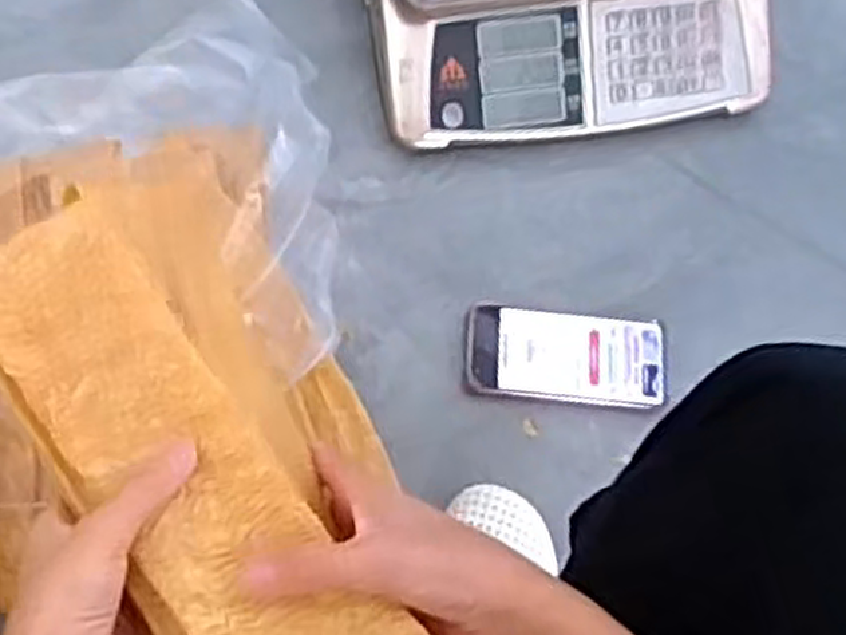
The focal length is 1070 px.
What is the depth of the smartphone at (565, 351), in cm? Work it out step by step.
Edges: (464, 348), (666, 369)
Physical size across the view ≈ 16.5 cm
Size in pixels = sqrt((666 - 464)^2 + (369 - 348)^2) = 203 px
Distance from the camera = focal length * physical size / size in pixels = 1070 * 16.5 / 203 = 87.0 cm
